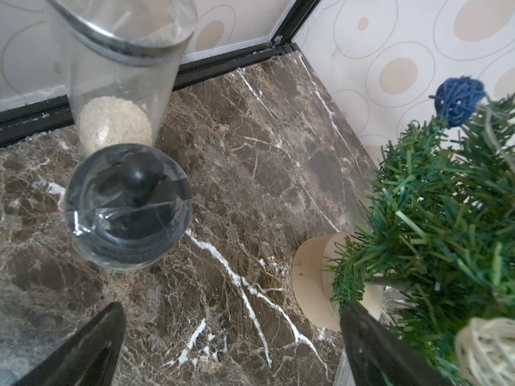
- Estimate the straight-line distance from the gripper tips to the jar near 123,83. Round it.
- I estimate 12 centimeters.
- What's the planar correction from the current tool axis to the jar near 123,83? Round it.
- Move the gripper 6 centimeters to the left and 8 centimeters up.
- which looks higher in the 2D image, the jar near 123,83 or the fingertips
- The jar near 123,83 is higher in the 2D image.
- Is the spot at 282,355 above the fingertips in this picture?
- No.
